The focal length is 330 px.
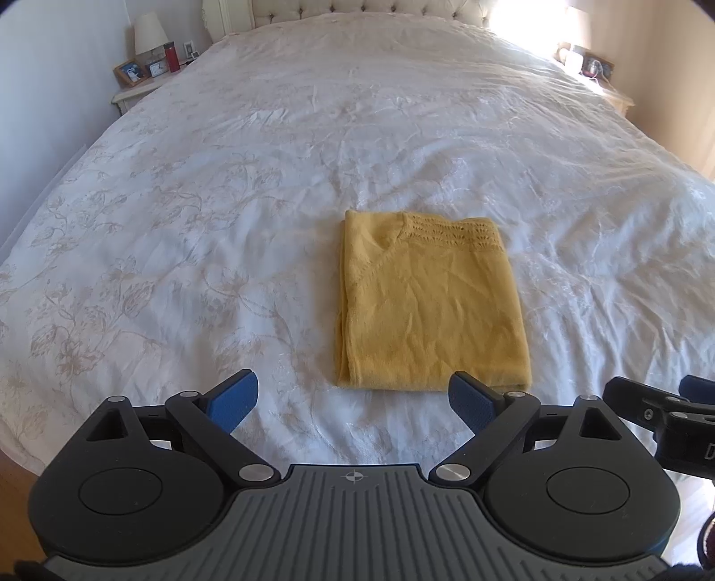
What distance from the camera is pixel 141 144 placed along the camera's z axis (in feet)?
2.153

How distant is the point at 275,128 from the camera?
62.7 centimetres

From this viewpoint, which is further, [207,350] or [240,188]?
[240,188]

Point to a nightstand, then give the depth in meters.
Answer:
[138, 90], 1.232 meters

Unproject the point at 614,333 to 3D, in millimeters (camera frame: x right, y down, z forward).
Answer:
(345, 46, 339)

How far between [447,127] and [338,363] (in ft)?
1.811

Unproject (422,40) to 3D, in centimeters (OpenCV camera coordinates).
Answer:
(28.5, -107.2, 105.1)

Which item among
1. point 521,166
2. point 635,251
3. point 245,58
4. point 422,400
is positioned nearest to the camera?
point 422,400

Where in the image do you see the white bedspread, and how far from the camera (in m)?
(223, 201), 0.491 m

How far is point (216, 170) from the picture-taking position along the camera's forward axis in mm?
542

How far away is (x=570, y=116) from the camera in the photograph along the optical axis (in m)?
0.711

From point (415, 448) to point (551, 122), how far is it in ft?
2.795

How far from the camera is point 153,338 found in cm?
35.4

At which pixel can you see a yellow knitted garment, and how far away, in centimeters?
[431,304], 35.3 centimeters

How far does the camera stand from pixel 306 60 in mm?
956

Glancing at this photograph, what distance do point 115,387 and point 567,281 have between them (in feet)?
1.915

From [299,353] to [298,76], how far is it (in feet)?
2.942

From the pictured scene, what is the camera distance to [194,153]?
1.931ft

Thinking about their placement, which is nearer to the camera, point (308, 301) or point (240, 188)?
point (308, 301)

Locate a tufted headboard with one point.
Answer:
(357, 9)

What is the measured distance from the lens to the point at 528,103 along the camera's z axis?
2.444ft
